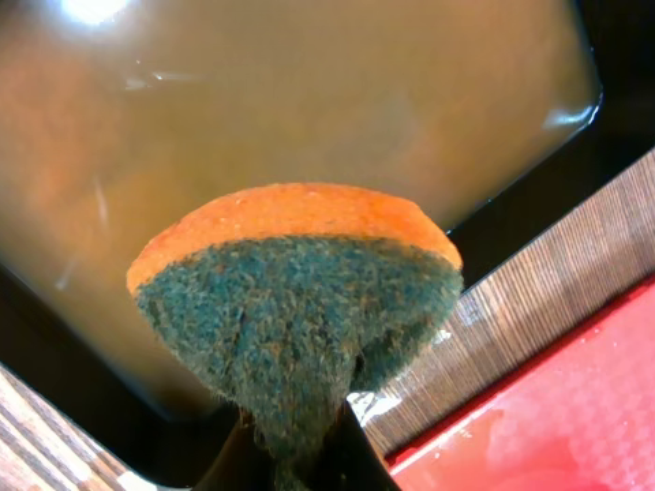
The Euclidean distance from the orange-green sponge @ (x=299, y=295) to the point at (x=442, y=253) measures 0.026 m.
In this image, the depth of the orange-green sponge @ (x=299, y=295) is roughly 0.068 m.
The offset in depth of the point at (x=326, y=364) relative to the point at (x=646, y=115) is -0.129 m.
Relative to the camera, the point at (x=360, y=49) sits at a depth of 0.178 m.
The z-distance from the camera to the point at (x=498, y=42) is 0.196 m.
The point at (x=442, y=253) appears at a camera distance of 0.076 m.
